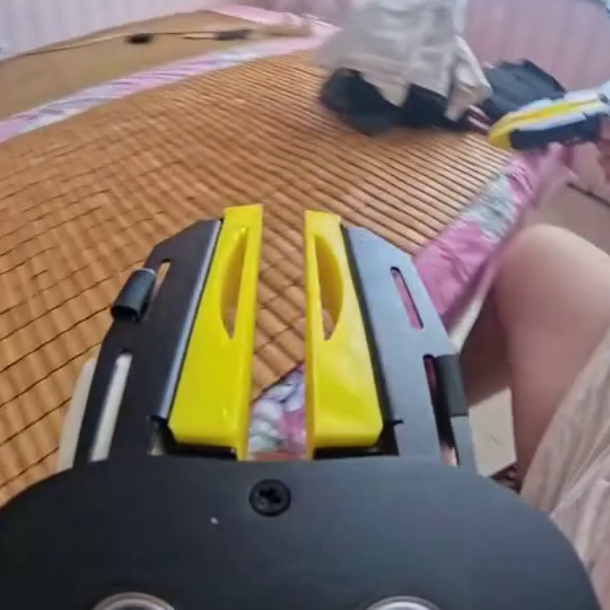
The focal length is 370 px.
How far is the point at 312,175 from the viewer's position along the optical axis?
653 millimetres

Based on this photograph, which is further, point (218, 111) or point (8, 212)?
point (218, 111)

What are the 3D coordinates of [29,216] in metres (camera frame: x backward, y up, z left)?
(-0.537, 0.131, 0.492)

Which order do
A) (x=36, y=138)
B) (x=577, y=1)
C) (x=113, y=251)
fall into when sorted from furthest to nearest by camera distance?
1. (x=577, y=1)
2. (x=36, y=138)
3. (x=113, y=251)

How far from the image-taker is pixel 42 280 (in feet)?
1.510

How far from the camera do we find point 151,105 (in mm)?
802

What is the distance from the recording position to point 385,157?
27.92 inches

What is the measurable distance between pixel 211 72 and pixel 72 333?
3.028 ft

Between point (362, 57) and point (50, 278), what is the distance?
2.406 feet

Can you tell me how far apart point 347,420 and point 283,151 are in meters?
0.708

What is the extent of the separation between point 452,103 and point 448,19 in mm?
204

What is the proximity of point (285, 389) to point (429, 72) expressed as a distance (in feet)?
2.361

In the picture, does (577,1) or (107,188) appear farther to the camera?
(577,1)

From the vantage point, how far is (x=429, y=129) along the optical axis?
79.5 centimetres

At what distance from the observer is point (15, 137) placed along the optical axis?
27.20 inches

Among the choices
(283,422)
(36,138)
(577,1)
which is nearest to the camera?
(283,422)

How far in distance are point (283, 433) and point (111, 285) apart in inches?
11.75

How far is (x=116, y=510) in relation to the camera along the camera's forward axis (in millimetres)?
50

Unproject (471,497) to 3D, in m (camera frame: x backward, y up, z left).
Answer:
(-0.056, -0.033, -0.027)

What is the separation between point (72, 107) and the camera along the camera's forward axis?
2.612 ft

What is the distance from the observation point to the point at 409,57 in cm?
66.2

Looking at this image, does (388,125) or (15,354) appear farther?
(388,125)

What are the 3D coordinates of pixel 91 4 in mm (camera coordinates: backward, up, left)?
(-1267, 1478, 1127)
